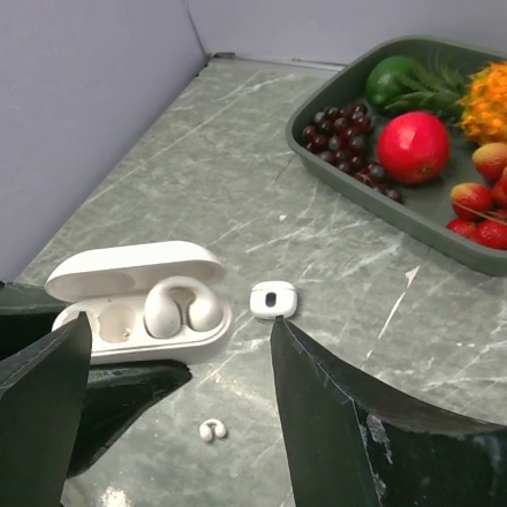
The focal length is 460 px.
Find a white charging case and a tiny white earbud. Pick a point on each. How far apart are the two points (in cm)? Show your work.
White charging case: pixel (106, 282), depth ≈ 16.5 cm
Tiny white earbud: pixel (213, 429), depth ≈ 47.8 cm
Difference in the image plane ≈ 16.9 cm
Depth difference = 47.8 − 16.5 = 31.3 cm
Distance = √(difference in the image plane² + depth difference²) = √(16.9² + 31.3²) = 35.6 cm
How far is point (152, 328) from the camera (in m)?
0.160
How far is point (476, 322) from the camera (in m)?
0.450
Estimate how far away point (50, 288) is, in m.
0.167
